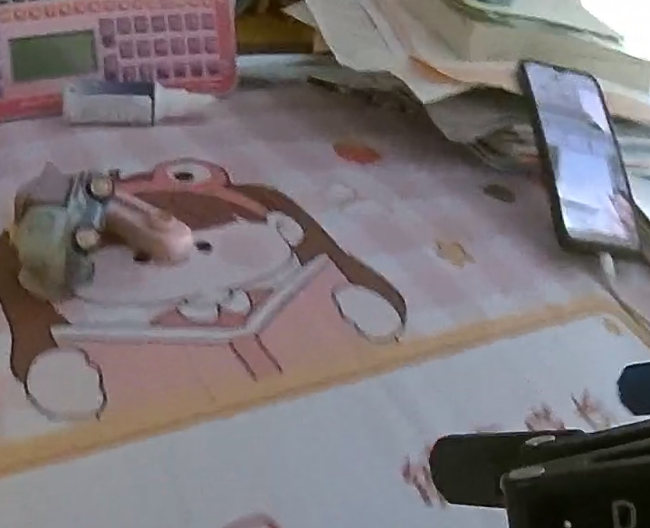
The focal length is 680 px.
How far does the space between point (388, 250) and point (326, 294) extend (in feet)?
0.228

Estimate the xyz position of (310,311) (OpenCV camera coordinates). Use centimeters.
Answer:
(-0.7, 2.4, 34.7)

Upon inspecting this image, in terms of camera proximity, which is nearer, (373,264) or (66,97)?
(373,264)

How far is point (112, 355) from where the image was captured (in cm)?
29.2

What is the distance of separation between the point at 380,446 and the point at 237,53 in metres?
0.439

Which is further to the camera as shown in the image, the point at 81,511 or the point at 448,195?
the point at 448,195

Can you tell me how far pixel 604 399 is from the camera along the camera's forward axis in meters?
0.340

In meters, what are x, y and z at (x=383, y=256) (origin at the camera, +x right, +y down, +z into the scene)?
(0.035, -0.005, 0.405)

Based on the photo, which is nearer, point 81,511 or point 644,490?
point 644,490

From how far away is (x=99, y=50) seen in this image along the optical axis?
51.5 centimetres

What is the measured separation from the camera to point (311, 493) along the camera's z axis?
0.252m

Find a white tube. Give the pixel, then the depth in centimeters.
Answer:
(119, 101), 48.8 centimeters

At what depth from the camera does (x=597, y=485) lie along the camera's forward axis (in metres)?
0.112

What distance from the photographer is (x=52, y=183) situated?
0.313 meters

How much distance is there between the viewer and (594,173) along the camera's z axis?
47.1cm

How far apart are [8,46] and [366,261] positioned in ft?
1.075

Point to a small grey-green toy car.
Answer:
(64, 219)

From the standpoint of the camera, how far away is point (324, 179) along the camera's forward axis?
1.564 feet

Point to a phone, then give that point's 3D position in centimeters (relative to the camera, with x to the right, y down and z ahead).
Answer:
(580, 156), at (19.1, -8.6, 47.4)

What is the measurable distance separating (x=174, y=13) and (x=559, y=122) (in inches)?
12.59
